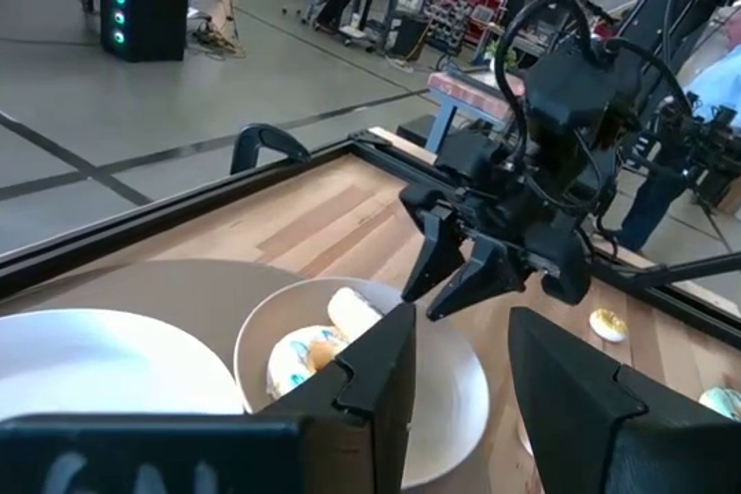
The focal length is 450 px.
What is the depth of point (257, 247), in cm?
47.2
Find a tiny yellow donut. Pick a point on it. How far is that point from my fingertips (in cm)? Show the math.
Where the fingertips would meet: at (472, 330), depth ~ 11.0 cm
Tiny yellow donut: at (609, 327), depth ~ 58.0 cm
Ahead = object depth - fingertip depth = 58.0 - 11.0 = 47.0 cm
Right of the fingertips ~ 22.3 cm
Down from the fingertips ~ 7.9 cm
Straight-line distance = sqrt(ahead**2 + right**2 + down**2) = sqrt(47.0**2 + 22.3**2 + 7.9**2) = 52.6 cm
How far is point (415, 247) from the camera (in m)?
0.590
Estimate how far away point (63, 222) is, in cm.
168.7
